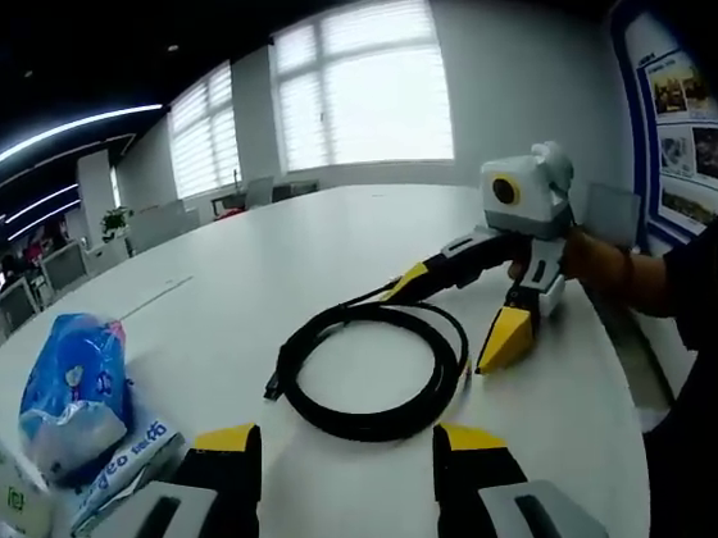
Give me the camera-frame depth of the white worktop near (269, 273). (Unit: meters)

0.375m.

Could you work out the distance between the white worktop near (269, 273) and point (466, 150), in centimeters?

197.8cm.

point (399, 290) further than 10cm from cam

Yep.

